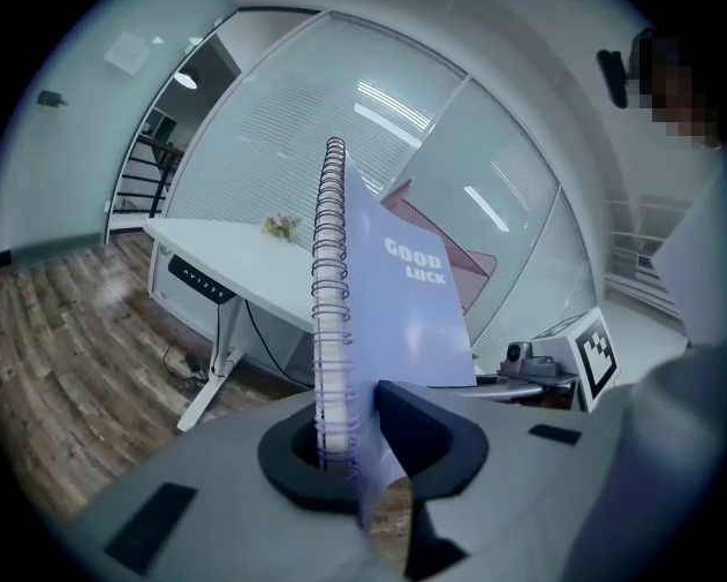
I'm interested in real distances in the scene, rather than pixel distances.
Distance between the spot at pixel (287, 225) and the spot at pixel (250, 390) please
No need to be exact.
Approximately 88 cm
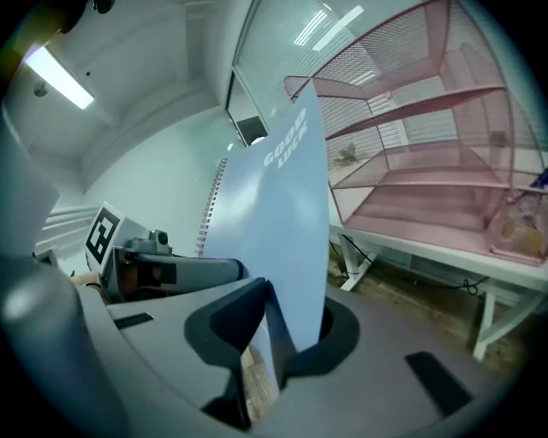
Distance between the spot at pixel (376, 201) and the spot at pixel (187, 183) please
No need to be exact.
Approximately 212 cm
